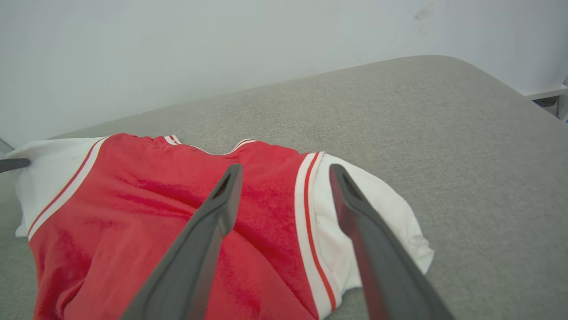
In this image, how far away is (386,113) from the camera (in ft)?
0.904

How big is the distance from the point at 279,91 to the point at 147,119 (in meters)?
0.270

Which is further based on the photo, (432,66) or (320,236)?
(432,66)

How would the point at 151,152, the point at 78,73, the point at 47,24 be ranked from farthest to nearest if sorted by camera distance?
the point at 78,73, the point at 47,24, the point at 151,152

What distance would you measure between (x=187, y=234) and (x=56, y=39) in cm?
77.0

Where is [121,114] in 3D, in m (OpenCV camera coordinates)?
(-0.503, -0.135, 0.661)

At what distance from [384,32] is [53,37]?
0.834m

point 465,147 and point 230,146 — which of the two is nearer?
point 465,147

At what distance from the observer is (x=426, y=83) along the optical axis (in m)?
0.312

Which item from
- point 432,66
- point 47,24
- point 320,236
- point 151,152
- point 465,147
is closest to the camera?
point 320,236

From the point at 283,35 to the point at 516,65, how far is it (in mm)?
679

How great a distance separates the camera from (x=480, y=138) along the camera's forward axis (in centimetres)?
22.2

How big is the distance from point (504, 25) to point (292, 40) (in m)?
0.547

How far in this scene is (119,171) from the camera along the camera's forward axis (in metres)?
0.266

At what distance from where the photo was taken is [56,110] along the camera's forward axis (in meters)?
0.644

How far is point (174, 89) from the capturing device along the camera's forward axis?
612 millimetres

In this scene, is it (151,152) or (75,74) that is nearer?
(151,152)

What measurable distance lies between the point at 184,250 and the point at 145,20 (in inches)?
24.72

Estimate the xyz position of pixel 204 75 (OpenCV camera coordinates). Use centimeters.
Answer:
(-21.2, -22.5, 58.6)

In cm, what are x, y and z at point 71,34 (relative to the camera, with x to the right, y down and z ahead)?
(-52.5, -30.7, 50.5)

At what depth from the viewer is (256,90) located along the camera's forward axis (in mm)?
415

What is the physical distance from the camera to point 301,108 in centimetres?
32.1

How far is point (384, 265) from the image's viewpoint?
0.062 m
